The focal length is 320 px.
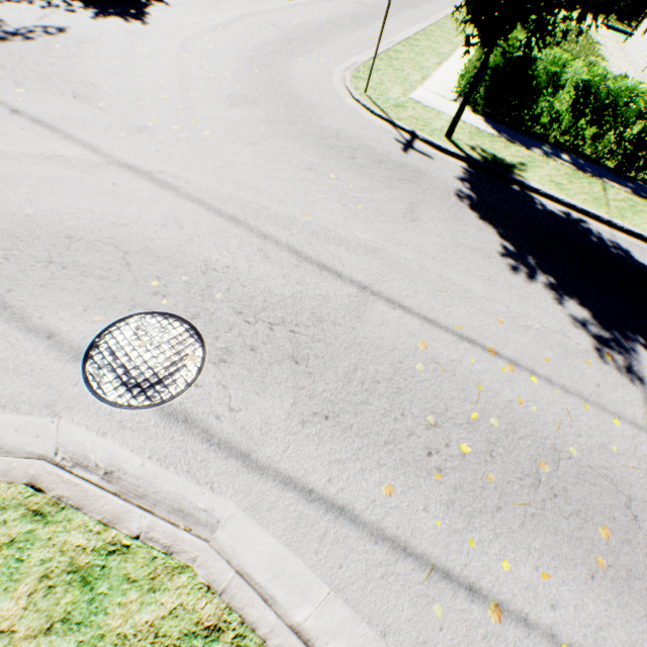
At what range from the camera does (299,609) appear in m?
2.47

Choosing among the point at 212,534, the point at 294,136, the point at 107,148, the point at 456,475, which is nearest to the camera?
the point at 212,534

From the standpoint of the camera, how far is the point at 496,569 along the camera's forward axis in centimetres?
290

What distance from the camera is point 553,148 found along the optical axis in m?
9.30

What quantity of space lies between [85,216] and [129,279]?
4.23 ft

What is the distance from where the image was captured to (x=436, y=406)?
12.3 ft

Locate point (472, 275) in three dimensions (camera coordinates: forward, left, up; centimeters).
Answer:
(529, -244, 79)

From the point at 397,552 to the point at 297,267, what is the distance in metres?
3.45

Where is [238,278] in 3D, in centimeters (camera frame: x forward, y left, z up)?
(424, 112, 59)

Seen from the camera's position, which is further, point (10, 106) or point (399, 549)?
point (10, 106)

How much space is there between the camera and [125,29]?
8070mm

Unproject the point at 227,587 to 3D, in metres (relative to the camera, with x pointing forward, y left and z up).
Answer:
(2.40, 0.71, -1.96)

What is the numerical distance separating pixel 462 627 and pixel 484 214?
6434mm

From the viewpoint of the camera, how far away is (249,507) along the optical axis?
9.21 ft

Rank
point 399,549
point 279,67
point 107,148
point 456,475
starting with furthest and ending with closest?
point 279,67 > point 107,148 > point 456,475 > point 399,549

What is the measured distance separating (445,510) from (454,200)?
574cm

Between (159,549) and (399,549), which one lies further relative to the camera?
(399,549)

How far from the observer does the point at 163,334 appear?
3.55 meters

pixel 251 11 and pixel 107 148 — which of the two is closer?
pixel 107 148

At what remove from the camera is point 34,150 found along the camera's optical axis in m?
4.83

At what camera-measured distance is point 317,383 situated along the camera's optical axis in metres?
3.62

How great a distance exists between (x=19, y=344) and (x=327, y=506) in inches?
132

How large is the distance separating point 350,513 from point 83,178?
18.5 ft
